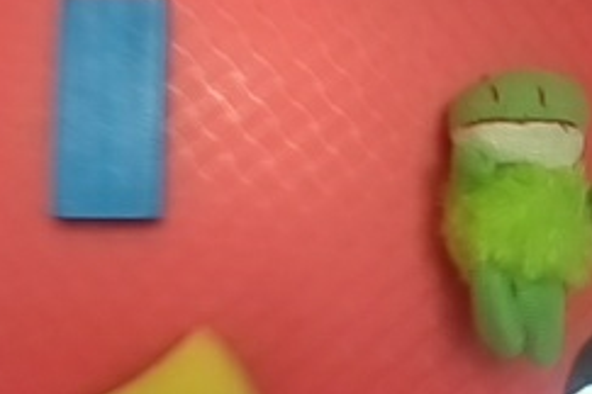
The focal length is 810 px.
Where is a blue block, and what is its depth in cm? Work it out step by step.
Pixel: (108, 164)
Edge pixels: (56, 104), (163, 107)
Apparent size = sqrt((163 - 56)^2 + (107 - 104)^2) = 107 px
Physical size ≈ 2.9 cm
Distance = focal length * physical size / apparent size = 810 * 2.9 / 107 = 22.0 cm
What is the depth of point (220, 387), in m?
0.206
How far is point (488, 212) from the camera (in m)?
0.202
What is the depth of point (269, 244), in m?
0.229
